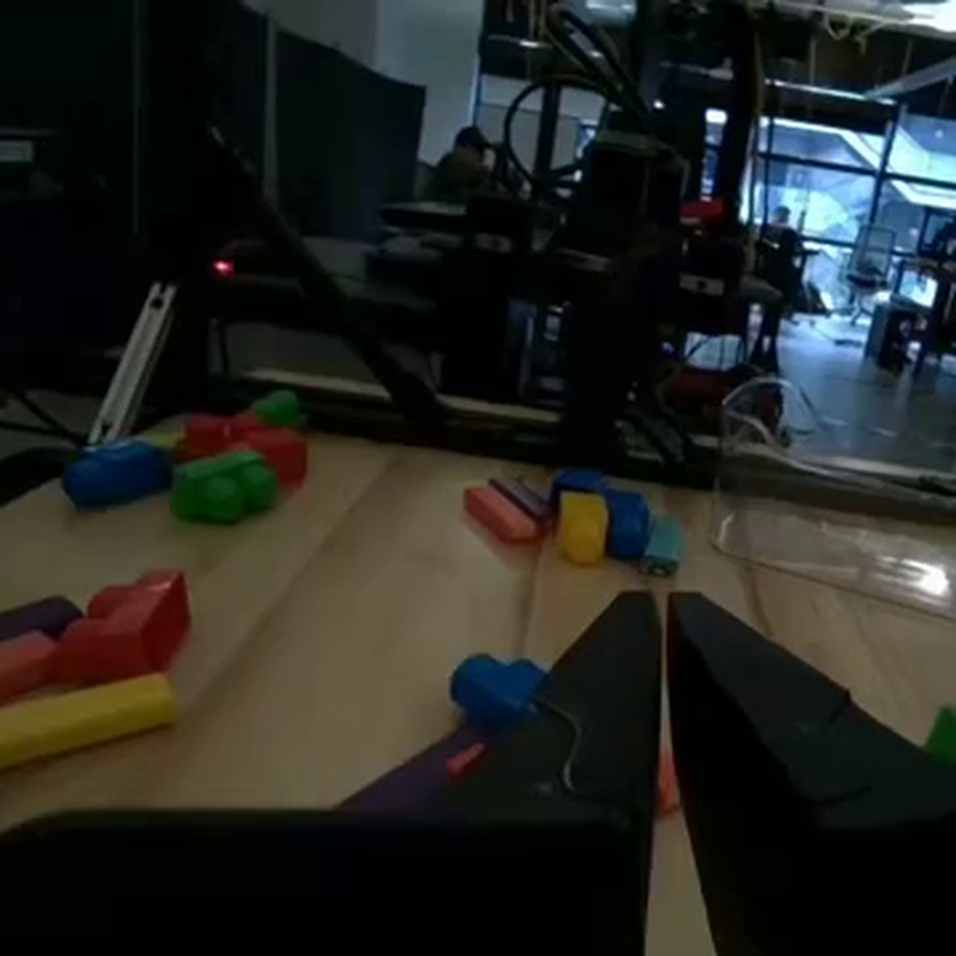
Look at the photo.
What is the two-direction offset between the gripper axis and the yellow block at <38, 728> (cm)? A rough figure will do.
Left 22 cm, then down 15 cm
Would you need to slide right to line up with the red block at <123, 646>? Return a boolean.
False
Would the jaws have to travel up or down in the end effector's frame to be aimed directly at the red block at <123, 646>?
Down
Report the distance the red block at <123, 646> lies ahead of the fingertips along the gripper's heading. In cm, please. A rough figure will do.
22 cm
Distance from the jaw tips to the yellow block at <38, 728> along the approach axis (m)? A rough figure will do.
0.18 m
